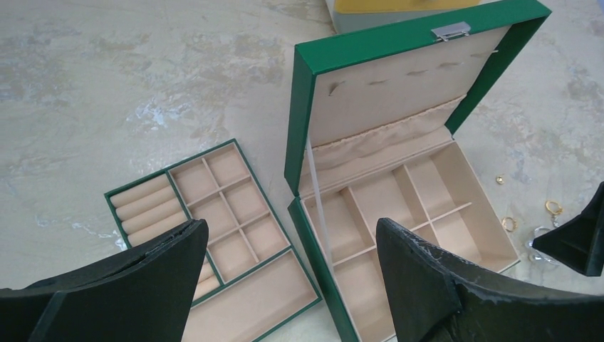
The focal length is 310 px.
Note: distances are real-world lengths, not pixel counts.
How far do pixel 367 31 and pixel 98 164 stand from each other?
33.0cm

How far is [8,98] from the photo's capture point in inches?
13.96

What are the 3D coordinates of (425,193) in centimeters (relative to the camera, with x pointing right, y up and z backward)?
(16.5, -2.7, -42.3)

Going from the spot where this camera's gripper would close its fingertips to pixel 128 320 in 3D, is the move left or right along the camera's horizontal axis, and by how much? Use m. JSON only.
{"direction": "left", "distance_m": 0.040}

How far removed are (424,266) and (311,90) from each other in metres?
0.141

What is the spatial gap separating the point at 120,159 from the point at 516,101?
0.614 metres

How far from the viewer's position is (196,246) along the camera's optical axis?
0.133 metres

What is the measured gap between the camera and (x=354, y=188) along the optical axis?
402 mm

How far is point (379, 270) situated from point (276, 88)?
0.912 feet

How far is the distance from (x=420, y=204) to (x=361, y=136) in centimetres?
13.9

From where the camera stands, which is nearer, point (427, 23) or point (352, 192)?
point (427, 23)

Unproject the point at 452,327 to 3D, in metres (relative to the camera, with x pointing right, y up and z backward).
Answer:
(0.035, -0.037, -0.073)

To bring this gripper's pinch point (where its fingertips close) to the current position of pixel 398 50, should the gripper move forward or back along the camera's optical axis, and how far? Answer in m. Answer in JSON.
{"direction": "forward", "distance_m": 0.056}

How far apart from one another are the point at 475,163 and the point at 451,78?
20.8 centimetres

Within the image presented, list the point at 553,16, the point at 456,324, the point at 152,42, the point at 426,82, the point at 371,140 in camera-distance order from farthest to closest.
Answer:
the point at 553,16 > the point at 152,42 > the point at 371,140 > the point at 426,82 > the point at 456,324

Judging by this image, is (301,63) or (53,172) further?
(53,172)

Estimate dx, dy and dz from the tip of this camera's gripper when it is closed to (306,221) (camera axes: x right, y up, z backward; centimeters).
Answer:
(0.8, -2.5, -17.9)

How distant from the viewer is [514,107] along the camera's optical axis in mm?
516

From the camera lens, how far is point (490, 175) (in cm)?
46.3

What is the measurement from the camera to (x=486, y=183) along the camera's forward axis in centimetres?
45.8

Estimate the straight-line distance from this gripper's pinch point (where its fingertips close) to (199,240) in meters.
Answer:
0.042

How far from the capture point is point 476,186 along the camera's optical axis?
38.3 centimetres

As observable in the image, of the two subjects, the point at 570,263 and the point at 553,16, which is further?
the point at 553,16

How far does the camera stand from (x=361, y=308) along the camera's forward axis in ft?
1.186

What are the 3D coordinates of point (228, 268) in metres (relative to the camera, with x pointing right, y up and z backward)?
(-0.089, -0.108, -0.349)

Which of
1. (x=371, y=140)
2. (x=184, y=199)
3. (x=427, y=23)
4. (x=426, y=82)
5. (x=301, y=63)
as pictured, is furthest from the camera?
(x=184, y=199)

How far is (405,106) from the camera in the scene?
31.2cm
